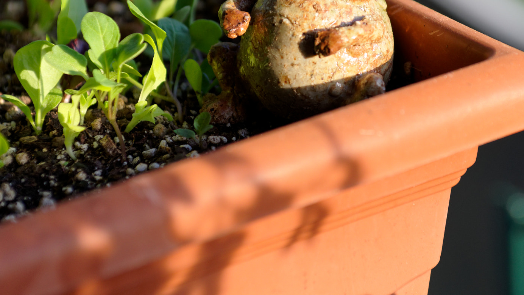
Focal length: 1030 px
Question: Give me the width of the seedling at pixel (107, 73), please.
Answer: It's about 45 mm across.

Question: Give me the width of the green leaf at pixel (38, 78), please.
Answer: It's about 16 mm across.

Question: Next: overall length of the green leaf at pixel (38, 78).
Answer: Looks like 32 mm.

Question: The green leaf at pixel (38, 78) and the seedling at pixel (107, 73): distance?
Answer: That's roughly 26 mm.

